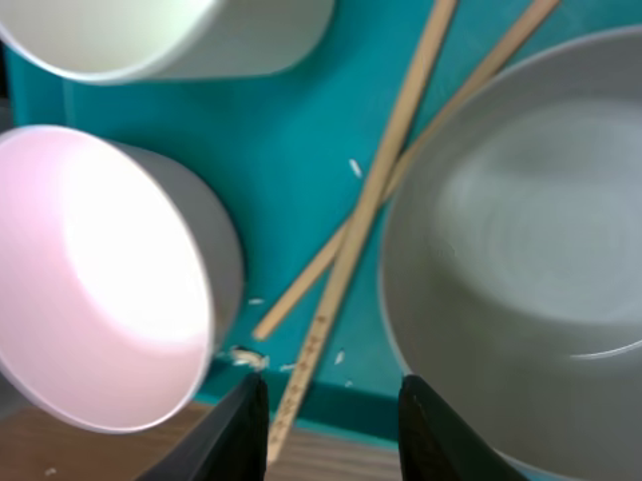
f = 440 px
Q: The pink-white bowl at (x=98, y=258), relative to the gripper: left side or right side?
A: left
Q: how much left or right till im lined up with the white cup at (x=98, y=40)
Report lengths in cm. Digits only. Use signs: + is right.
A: -5.9
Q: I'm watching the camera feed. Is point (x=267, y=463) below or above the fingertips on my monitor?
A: below
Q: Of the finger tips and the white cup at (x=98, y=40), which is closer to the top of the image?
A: the white cup at (x=98, y=40)
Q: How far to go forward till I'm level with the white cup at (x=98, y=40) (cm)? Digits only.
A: 4.9
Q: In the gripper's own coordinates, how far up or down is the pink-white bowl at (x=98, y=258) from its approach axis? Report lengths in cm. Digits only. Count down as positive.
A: 2.4
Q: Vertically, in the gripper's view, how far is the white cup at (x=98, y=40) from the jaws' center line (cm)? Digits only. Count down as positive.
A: -7.1
